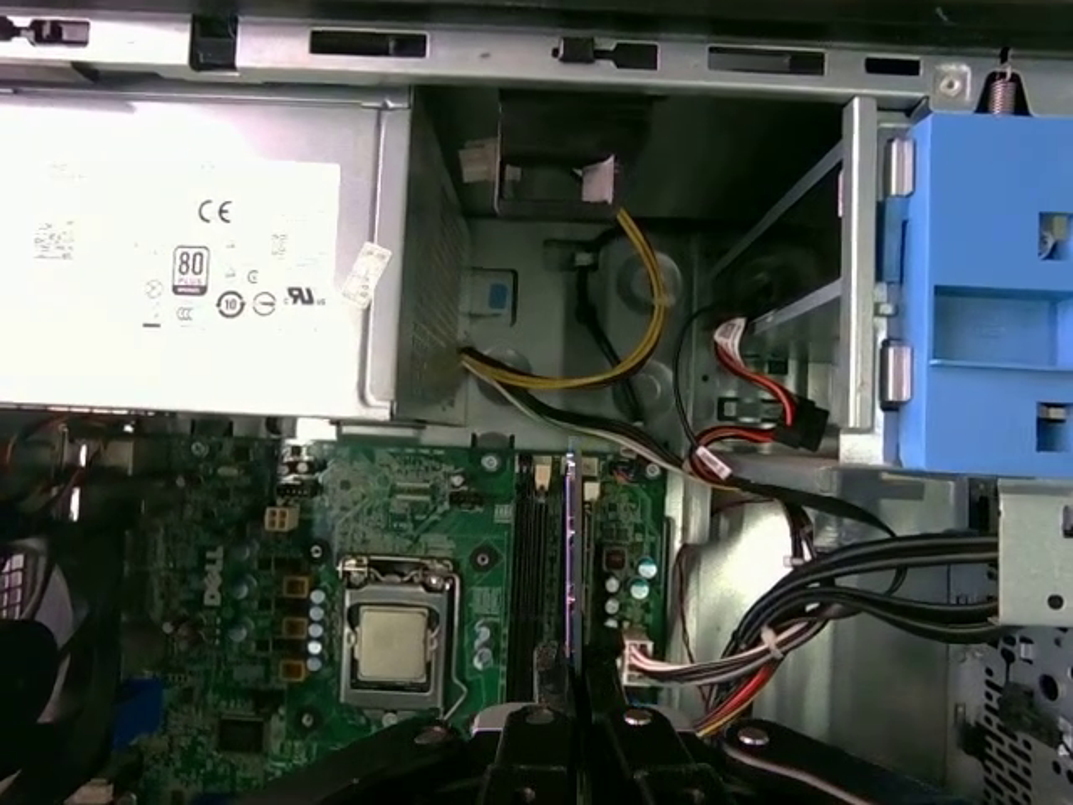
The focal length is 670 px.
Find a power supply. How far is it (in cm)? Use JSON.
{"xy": [183, 252], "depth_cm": 16.0}
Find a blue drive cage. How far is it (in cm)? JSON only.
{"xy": [988, 284], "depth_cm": 14.5}
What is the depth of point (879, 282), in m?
0.15
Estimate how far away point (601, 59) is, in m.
0.15
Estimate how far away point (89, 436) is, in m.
0.26
